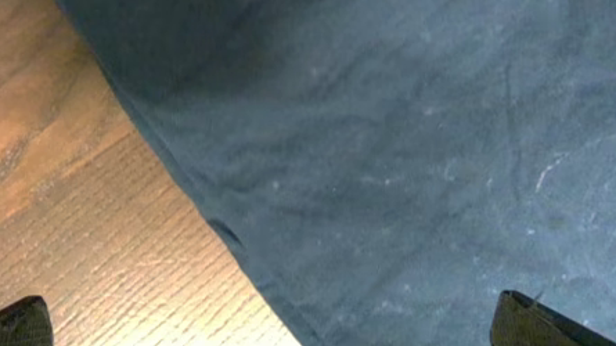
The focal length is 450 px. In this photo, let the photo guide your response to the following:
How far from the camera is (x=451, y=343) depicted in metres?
0.23

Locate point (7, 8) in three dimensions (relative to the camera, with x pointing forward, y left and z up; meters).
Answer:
(0.178, 0.128, 0.070)

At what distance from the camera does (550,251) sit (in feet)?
0.78

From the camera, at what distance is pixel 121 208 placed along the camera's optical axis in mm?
192

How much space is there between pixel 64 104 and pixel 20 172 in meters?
0.04

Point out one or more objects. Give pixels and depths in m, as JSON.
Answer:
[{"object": "navy garment", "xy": [424, 128], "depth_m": 0.218}]

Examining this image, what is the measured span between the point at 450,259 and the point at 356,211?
0.176ft

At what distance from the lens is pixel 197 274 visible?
0.659 ft

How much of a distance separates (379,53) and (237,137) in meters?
0.08

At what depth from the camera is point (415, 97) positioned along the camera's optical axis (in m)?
0.22

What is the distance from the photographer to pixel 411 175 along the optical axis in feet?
0.71

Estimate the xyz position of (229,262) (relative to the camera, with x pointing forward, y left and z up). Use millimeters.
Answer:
(205, 37, -41)

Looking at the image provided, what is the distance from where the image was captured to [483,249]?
0.23 m

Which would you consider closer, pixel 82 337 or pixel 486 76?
pixel 82 337

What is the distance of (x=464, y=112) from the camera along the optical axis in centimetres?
22.1

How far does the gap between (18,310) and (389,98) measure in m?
0.17

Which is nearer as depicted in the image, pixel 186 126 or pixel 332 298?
pixel 186 126
